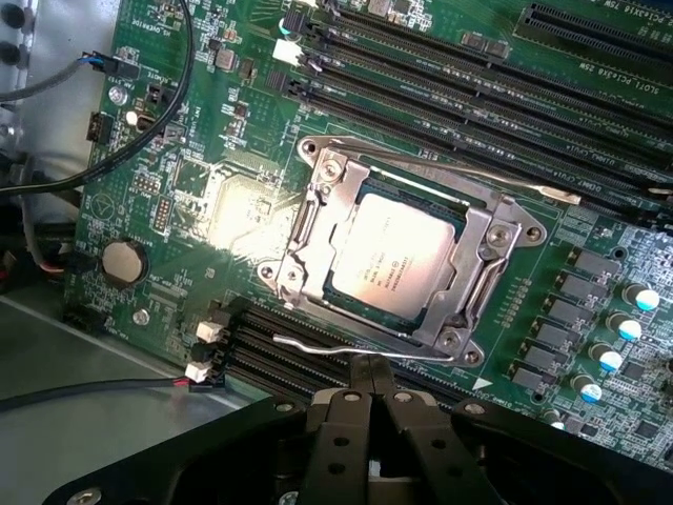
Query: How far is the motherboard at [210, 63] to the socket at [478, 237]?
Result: 5 in
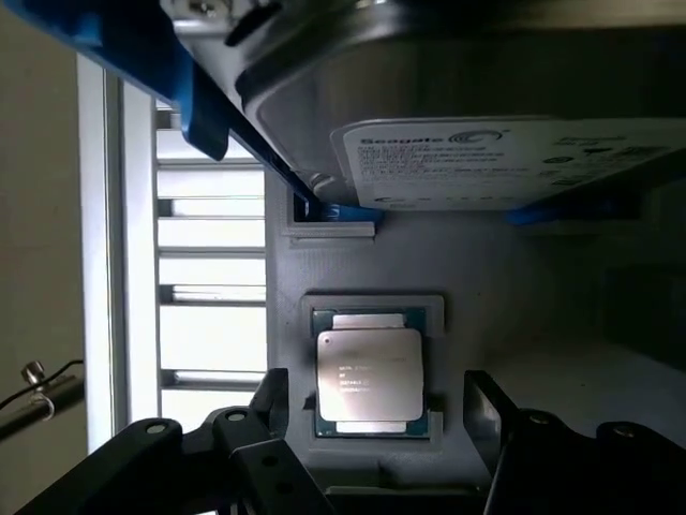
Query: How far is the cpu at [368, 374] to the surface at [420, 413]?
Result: 1 in
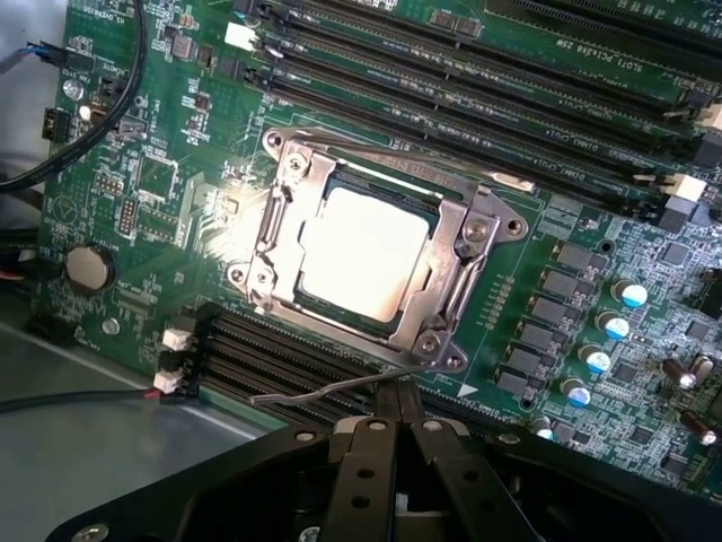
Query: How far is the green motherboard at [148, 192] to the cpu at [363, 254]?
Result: 4 in
